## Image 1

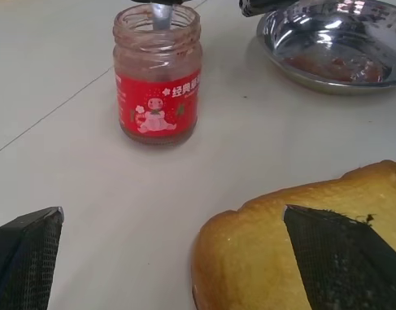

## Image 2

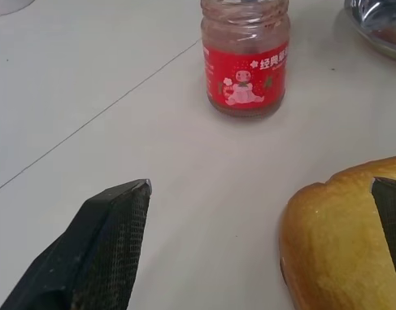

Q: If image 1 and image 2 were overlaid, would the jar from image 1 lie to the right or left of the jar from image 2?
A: left
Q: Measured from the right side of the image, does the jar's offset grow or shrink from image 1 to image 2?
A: shrink
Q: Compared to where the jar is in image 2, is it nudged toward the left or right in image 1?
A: left
